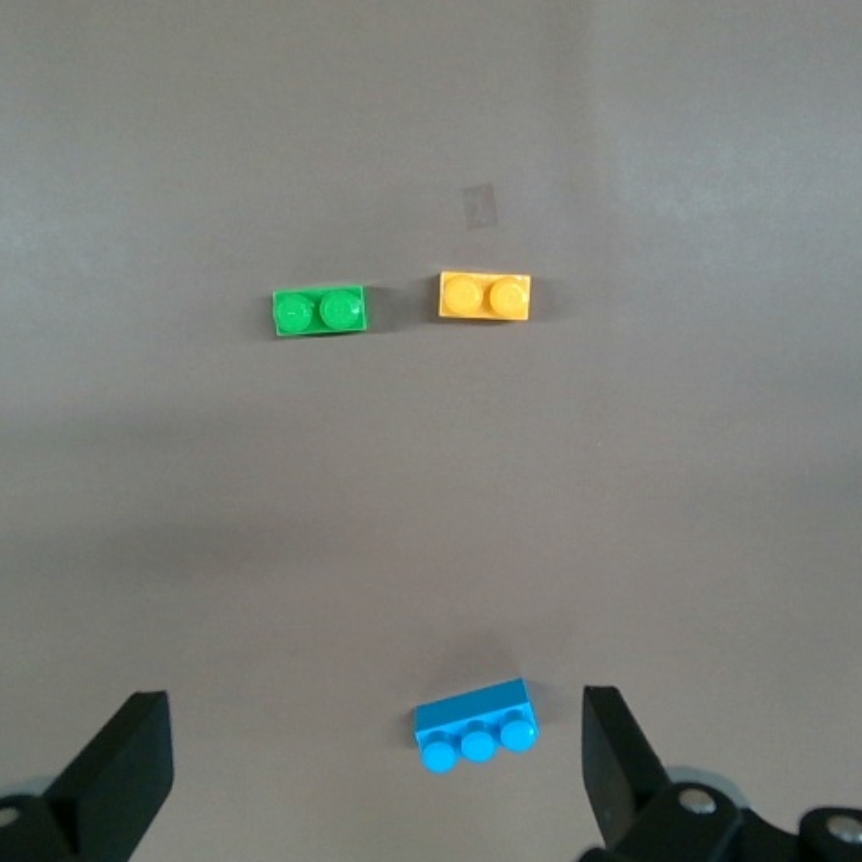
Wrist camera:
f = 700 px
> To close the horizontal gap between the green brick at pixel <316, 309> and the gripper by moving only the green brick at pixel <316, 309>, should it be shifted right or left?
Right.
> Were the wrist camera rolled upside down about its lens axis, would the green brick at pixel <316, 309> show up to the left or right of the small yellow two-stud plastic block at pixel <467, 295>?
Right.
